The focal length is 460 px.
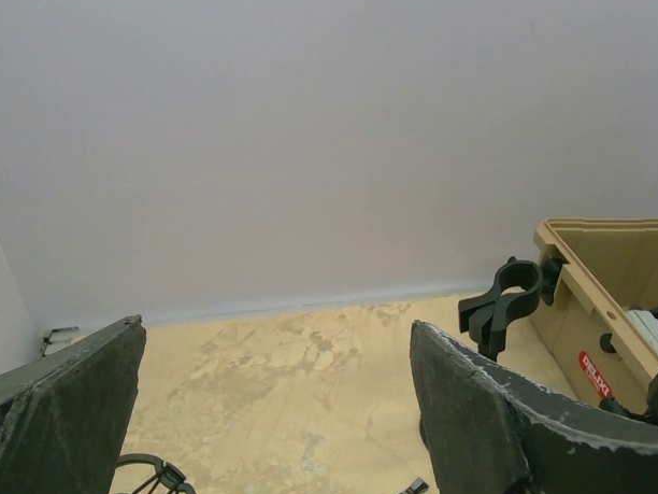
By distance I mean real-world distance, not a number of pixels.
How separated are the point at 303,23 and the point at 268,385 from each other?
0.485 meters

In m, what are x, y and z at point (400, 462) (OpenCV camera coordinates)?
(0.087, 0.263, 0.565)

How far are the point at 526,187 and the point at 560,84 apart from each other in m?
0.167

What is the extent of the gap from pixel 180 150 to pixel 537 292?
0.477 meters

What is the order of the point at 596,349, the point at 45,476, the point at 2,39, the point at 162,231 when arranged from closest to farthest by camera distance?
the point at 45,476 → the point at 2,39 → the point at 596,349 → the point at 162,231

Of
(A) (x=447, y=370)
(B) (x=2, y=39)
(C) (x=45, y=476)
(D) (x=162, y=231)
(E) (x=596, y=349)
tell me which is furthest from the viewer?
(D) (x=162, y=231)

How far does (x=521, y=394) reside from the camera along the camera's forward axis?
88mm

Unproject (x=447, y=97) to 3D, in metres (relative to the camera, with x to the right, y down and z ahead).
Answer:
(0.166, -0.210, 0.663)

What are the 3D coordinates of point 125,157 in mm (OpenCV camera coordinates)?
(-281, -122, 619)

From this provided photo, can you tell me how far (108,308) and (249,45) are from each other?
1.570ft

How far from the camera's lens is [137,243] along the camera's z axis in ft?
2.282

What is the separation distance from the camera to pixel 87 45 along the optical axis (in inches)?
21.12

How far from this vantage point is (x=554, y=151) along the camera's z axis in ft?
2.463

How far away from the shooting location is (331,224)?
29.35 inches

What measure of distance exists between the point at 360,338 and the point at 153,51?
1.658 ft

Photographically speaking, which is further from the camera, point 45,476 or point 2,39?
point 2,39

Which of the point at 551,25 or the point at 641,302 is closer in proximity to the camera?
the point at 551,25

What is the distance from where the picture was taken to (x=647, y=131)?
76.7 centimetres

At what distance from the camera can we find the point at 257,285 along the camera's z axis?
0.785 meters

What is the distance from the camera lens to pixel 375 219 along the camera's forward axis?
757 mm

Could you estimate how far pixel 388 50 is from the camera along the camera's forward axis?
2.001 feet

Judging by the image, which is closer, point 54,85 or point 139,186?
point 54,85

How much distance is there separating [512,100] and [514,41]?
0.082m
